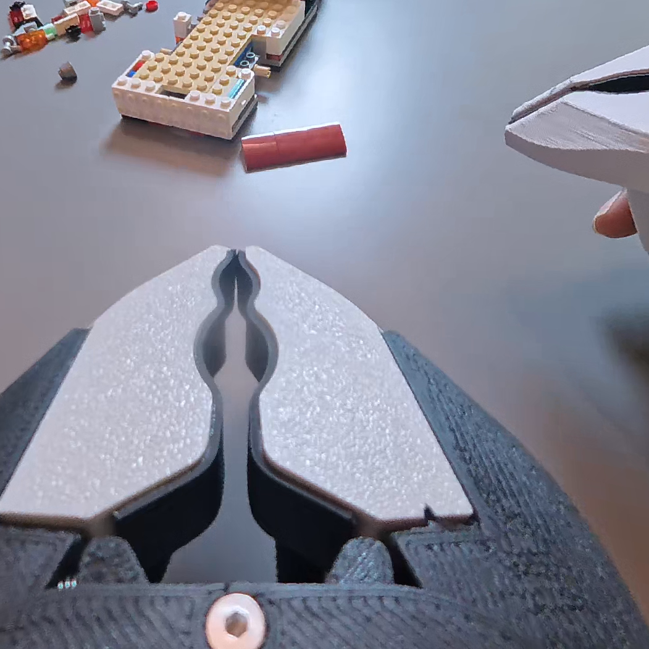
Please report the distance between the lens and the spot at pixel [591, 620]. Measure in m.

The depth of the spot at pixel [591, 620] is 0.063m.

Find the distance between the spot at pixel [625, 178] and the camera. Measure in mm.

The spot at pixel [625, 178] is at a depth of 146mm.

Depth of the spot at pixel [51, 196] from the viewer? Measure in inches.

Looking through the camera, the spot at pixel [51, 196] is about 8.2in away.

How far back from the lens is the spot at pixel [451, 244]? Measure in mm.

The distance from the camera to the spot at pixel [451, 244] is 212mm.

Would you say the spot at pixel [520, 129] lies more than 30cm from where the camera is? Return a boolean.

false

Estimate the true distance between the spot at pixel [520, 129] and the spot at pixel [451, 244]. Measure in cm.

Measured in 3D, the distance from the spot at pixel [520, 129] to the spot at pixel [451, 244] is 5.6cm.

